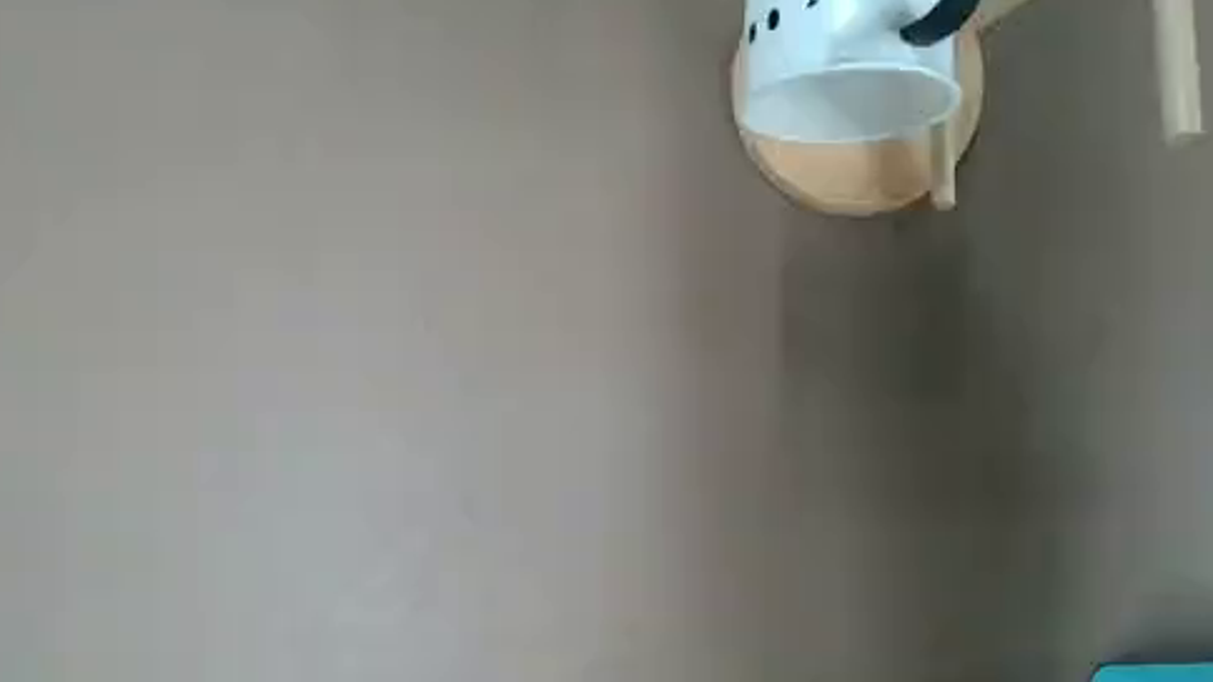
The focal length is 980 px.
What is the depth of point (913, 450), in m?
0.619
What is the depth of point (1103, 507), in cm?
62.6
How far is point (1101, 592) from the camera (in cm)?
63.3
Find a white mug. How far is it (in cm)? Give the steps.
Location: (845, 33)
Endpoints: (746, 2), (974, 11)
Size in the image = √((974 - 746)² + (11 - 2)²) = 228 px
Actual size ≈ 9.3 cm
Distance = focal length · actual size / size in the image = 980 · 9.3 / 228 = 40.0 cm
